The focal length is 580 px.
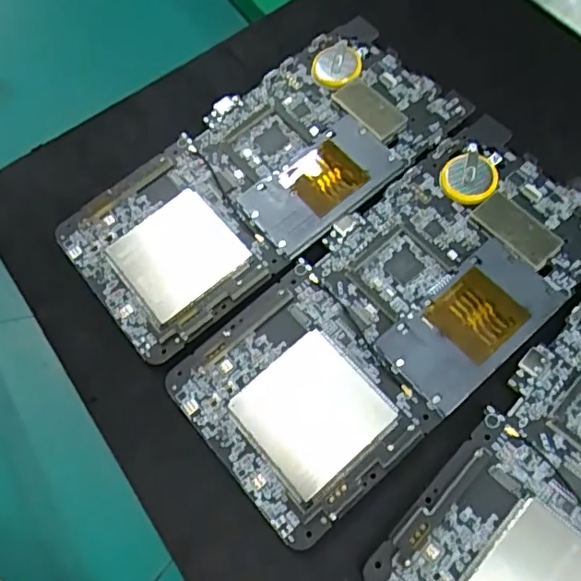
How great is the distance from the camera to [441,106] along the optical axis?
0.222 m

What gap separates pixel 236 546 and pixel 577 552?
99mm

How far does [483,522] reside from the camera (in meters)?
0.171

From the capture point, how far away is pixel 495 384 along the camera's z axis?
0.185 m

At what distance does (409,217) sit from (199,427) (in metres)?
0.104

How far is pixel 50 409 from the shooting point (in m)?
0.210

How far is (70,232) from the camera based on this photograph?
0.222m

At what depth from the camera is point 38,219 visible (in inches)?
9.13

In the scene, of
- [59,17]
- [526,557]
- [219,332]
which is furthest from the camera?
[59,17]

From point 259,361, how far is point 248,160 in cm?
8.0

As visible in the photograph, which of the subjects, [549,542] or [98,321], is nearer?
[549,542]

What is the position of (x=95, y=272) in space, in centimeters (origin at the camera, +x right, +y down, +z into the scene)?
(-7.3, -0.7, 21.6)

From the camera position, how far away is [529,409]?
0.590 ft

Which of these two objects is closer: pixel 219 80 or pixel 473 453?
pixel 473 453

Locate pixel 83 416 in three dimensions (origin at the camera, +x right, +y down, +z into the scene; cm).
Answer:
(-7.5, 4.5, 20.8)

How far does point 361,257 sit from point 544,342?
66mm

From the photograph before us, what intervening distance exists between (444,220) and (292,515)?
11.2cm

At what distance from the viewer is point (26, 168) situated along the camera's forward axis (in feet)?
0.791

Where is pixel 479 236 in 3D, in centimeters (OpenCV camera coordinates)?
(6.5, -1.9, 20.0)

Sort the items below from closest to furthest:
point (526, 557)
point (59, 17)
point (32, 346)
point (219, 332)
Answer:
point (526, 557) < point (219, 332) < point (32, 346) < point (59, 17)

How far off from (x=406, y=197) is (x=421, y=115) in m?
0.037

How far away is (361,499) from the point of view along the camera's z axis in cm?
17.8
